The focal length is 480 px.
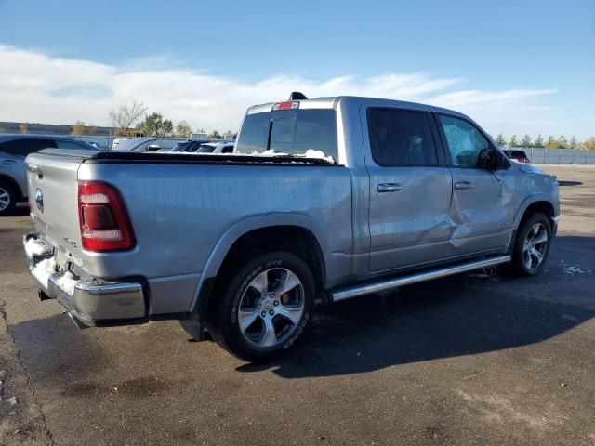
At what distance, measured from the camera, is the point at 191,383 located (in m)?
3.30

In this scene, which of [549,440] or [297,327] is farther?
[297,327]

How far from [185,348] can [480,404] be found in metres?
2.20

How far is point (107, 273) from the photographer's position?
2.81m

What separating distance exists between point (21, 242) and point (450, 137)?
6605 mm

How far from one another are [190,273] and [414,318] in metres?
2.39

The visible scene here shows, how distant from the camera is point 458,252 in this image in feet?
16.3

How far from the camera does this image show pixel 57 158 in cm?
331

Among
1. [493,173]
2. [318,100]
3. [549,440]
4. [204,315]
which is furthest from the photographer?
[493,173]

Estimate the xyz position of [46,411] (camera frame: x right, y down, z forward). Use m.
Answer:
(-1.51, 1.14, 2.90)

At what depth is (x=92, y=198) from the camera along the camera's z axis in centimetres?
275

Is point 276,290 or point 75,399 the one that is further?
point 276,290

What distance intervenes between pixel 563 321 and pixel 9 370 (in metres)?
4.69

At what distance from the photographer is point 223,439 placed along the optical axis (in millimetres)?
2668

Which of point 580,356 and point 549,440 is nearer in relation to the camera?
point 549,440

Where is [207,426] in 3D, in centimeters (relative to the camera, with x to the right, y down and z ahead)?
(-52, 118, 280)

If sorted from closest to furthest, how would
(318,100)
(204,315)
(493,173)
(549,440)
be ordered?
1. (549,440)
2. (204,315)
3. (318,100)
4. (493,173)

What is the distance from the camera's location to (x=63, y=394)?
311 cm

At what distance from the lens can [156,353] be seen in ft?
12.3

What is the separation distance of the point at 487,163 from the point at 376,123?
5.18 feet

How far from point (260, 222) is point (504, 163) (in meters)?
3.31

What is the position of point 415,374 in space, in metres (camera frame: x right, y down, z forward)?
(0.84, 1.08, 3.44)

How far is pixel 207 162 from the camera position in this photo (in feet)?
10.3
